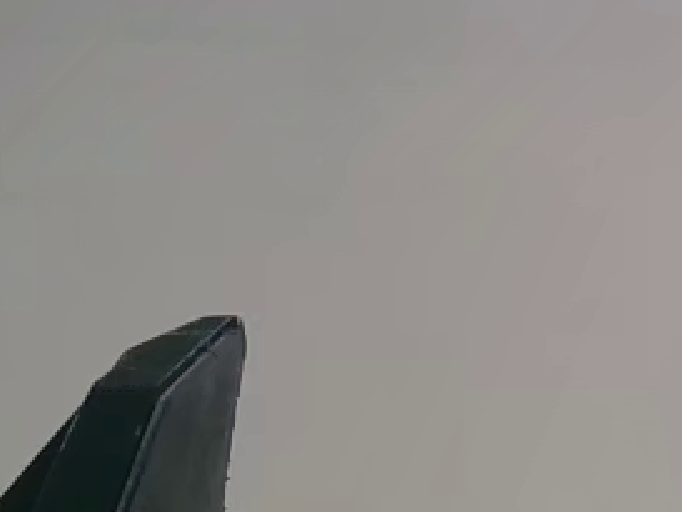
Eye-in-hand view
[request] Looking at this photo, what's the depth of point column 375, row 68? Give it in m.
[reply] Approximately 0.430 m.
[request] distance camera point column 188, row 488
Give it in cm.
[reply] Estimated at 10.4 cm.
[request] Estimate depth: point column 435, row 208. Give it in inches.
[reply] Its depth is about 13.8 in.
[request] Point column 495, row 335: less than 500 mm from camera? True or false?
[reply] true
